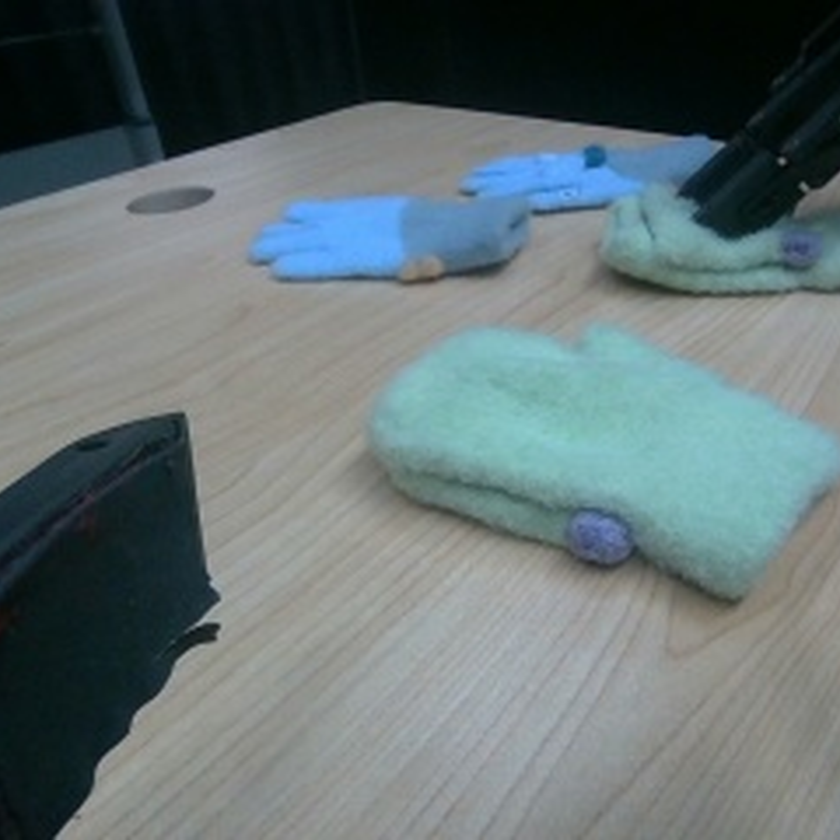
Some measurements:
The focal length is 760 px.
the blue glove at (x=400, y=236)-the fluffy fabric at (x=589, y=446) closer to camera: fluffy fabric
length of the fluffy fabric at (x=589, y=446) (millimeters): 109
